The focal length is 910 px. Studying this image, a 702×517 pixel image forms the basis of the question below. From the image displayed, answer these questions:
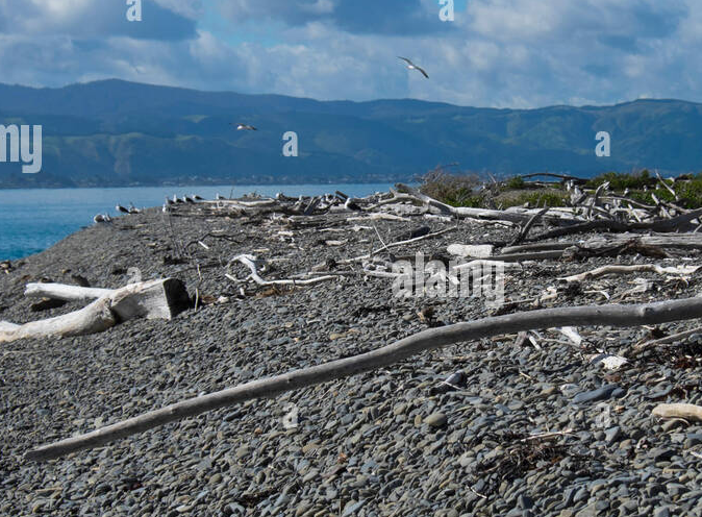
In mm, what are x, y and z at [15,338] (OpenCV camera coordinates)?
(-5689, 1389, 16148)

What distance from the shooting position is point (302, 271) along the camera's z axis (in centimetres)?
1568

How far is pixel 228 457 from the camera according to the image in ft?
26.6

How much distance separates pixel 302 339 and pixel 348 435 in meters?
3.46

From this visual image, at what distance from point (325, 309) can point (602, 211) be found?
4720 millimetres

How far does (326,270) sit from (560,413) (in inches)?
327

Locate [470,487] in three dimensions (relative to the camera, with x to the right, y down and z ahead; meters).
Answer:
(0.82, 1.58, 6.13)

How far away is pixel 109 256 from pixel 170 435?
14.7 m

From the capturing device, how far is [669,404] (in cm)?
633

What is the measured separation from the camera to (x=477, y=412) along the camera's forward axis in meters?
7.26

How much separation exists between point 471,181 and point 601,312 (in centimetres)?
2630

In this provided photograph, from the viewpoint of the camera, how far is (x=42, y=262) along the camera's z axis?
2657 centimetres

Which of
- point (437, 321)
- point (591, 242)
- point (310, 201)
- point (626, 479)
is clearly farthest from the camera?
point (310, 201)

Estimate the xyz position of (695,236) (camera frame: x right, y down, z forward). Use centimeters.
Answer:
(414, -28, 1063)

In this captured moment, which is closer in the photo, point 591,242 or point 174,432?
point 174,432

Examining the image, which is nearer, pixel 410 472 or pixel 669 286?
pixel 410 472

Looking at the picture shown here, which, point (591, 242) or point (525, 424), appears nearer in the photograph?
point (525, 424)

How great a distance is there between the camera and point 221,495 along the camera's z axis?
7.50 m

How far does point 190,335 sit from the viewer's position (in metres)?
12.9

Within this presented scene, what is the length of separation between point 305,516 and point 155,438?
2.87 m

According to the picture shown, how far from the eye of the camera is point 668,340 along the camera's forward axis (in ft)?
25.1

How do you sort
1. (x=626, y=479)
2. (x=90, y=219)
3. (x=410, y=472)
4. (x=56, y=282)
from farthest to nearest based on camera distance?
(x=90, y=219) > (x=56, y=282) > (x=410, y=472) > (x=626, y=479)

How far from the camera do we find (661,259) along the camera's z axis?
35.7ft
